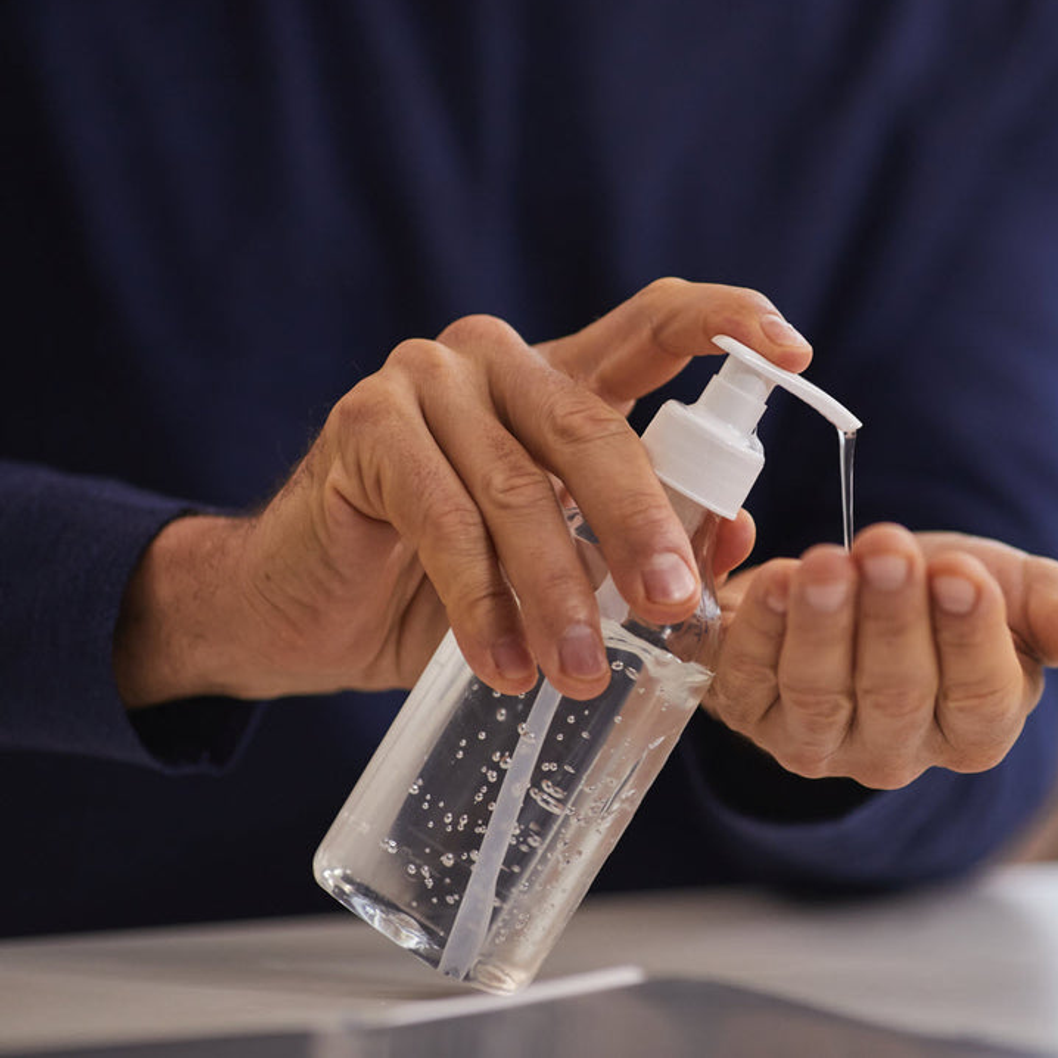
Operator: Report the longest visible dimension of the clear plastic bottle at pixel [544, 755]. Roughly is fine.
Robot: 0.17 m
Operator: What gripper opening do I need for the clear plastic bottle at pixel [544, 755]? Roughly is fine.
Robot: 0.06 m
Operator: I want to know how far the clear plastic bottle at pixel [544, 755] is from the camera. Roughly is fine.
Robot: 0.59 m
